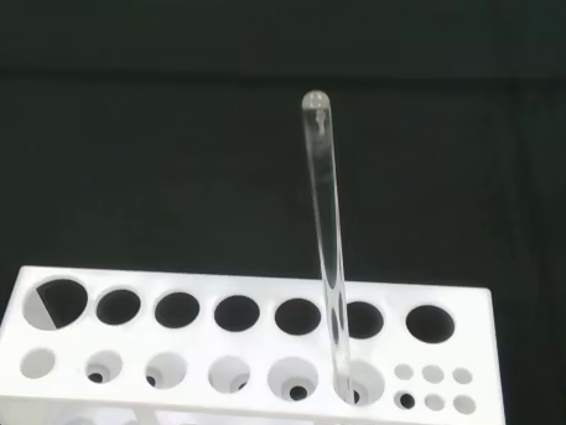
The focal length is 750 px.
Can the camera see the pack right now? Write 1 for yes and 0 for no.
0
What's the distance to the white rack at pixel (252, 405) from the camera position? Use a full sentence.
From the lens, the white rack at pixel (252, 405) is about 12.5 inches away.
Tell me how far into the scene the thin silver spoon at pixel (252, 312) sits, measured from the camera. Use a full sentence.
I'd need a view that shows the thin silver spoon, and this one doesn't.
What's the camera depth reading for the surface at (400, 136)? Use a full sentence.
The range from the camera to the surface at (400, 136) is 21.4 inches.
